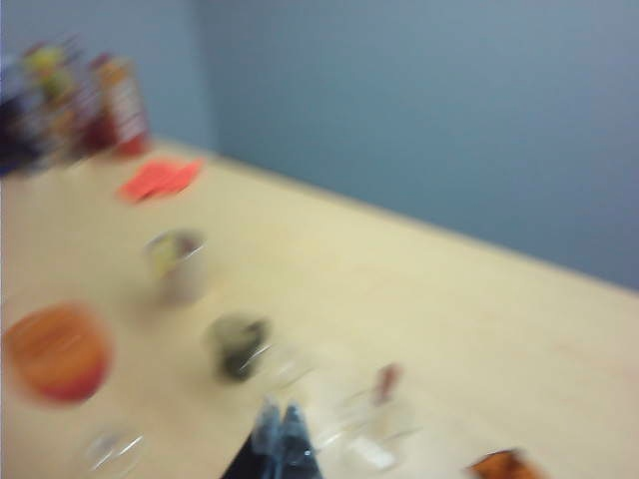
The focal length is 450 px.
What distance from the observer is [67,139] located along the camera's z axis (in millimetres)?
1139

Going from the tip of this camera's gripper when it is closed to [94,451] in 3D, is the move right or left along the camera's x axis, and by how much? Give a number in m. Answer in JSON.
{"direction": "left", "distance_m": 0.228}

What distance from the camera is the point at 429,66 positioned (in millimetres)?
1597

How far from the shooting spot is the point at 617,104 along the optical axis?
1.37 meters

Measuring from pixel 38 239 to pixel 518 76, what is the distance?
1.41m

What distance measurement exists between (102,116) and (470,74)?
1.15 metres

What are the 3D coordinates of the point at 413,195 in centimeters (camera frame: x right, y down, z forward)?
(36.9, -17.9, 188.8)

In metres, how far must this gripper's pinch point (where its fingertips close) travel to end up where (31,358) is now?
0.34

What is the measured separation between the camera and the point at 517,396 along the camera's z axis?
0.54 metres

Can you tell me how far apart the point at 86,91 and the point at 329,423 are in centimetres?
104.2

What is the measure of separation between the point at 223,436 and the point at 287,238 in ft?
1.35

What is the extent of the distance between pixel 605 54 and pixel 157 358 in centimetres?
144.7

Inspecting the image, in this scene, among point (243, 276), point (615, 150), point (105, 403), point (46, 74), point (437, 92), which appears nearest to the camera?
point (105, 403)

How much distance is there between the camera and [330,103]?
1890mm

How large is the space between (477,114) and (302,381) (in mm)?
1331

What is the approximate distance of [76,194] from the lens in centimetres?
97.7

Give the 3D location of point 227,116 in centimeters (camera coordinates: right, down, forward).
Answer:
(-48.7, -60.5, 225.9)

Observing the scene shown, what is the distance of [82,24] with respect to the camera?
1782 mm

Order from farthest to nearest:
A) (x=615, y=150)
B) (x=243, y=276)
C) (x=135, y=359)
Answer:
(x=615, y=150) > (x=243, y=276) > (x=135, y=359)

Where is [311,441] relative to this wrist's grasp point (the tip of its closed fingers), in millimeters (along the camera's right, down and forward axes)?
(-6, 179, 389)

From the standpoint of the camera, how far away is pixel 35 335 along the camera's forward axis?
1.185 ft

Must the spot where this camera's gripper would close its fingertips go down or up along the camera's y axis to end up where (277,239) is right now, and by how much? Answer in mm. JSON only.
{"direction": "up", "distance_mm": 34}

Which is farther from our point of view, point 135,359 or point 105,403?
point 135,359

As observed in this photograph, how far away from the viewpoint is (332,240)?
830mm

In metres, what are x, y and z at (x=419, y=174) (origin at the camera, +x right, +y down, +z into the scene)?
(0.380, -0.257, 1.825)

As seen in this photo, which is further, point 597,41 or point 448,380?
point 597,41

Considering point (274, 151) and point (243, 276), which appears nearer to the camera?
point (243, 276)
